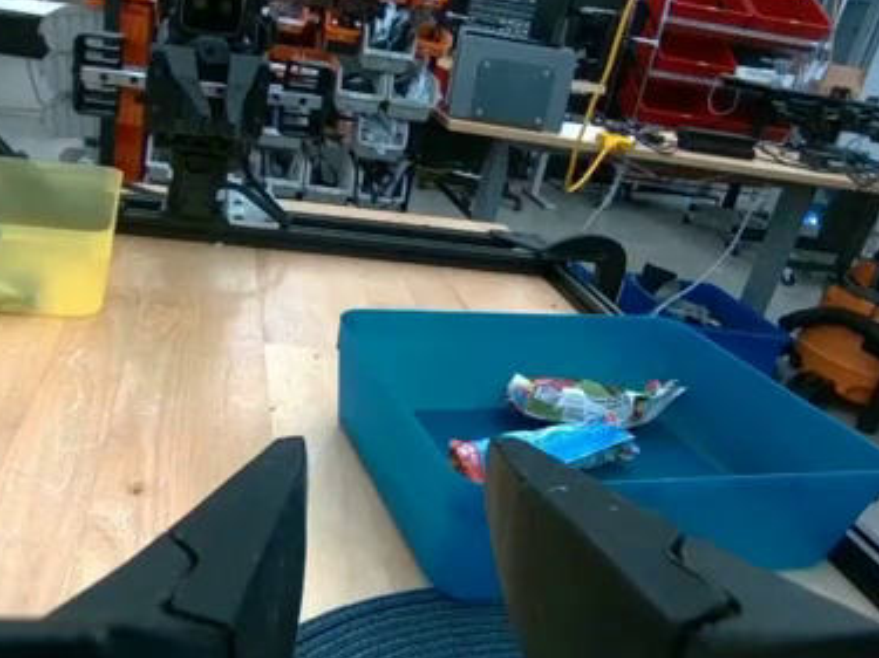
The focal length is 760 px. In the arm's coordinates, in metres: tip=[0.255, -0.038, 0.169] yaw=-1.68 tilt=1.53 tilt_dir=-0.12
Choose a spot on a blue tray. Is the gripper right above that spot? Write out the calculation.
Blue tray: at (772, 457)
Spot straight below the gripper: below the image
Offset right in the image ≈ 0.276 m
Offset up in the image ≈ 0.291 m
Image right, in the arm's axes = (cos(yaw), sin(yaw)) = (cos(-1.68), sin(-1.68)) = (-0.109, -0.994)
Image up, in the arm's axes = (-sin(yaw), cos(yaw)) = (0.994, -0.109)
Move = offset right · image right + offset up · image up = 0.276 · (-0.109, -0.994) + 0.291 · (0.994, -0.109) = (0.259, -0.306) m
New position = tip + move = (0.255, -0.038) + (0.259, -0.306) = (0.514, -0.344) m
Length of the move = √(0.259² + (-0.306)²) = 0.401 m
Lined up (within 0.02 m)? 0.401 ≥ 0.02, so no
